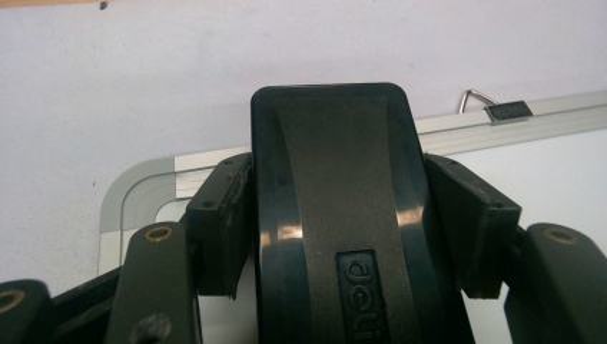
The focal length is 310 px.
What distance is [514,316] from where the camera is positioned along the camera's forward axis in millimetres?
63

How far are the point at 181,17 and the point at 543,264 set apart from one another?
0.610 feet

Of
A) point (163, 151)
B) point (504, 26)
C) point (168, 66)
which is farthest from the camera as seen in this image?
point (504, 26)

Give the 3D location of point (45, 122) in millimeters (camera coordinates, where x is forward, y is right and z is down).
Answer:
(135, -113, -22)

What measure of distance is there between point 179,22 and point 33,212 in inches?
4.46

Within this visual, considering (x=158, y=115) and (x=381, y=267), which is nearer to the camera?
(x=381, y=267)

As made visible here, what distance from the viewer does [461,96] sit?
0.493ft

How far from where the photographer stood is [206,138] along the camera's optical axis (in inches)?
5.31

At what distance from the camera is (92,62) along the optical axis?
0.495 ft

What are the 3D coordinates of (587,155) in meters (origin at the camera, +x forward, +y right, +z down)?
(0.127, 0.117, -0.007)

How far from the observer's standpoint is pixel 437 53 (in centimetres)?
16.3

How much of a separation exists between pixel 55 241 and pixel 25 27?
4.78 inches

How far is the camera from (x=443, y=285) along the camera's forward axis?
69 millimetres

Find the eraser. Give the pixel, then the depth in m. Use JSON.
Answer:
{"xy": [332, 215], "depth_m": 0.074}

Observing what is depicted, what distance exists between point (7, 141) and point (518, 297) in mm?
185

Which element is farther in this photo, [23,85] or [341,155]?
[23,85]

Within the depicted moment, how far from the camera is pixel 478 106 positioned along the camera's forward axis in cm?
14.7

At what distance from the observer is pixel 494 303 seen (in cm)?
9.5
